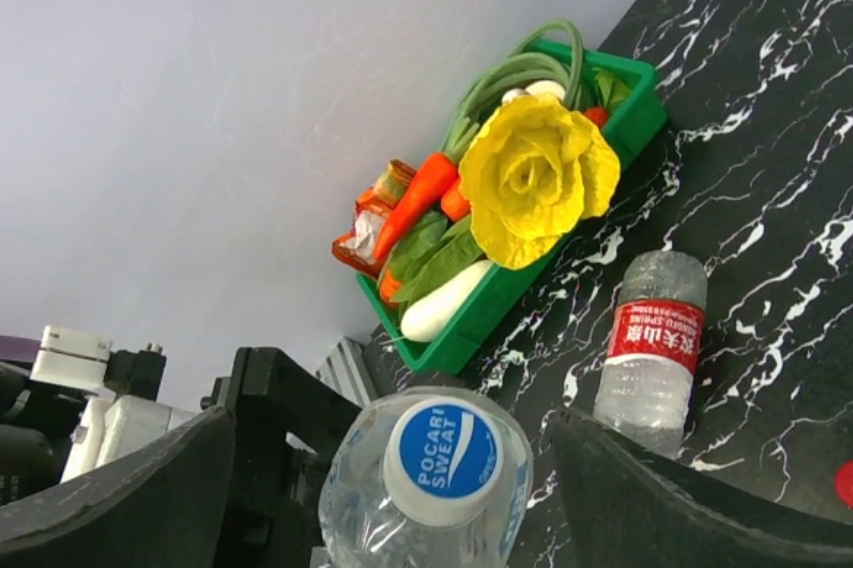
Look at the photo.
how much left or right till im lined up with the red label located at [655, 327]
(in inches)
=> right: 7
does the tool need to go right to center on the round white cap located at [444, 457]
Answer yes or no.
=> Yes.
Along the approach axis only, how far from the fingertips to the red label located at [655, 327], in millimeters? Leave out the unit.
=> 199
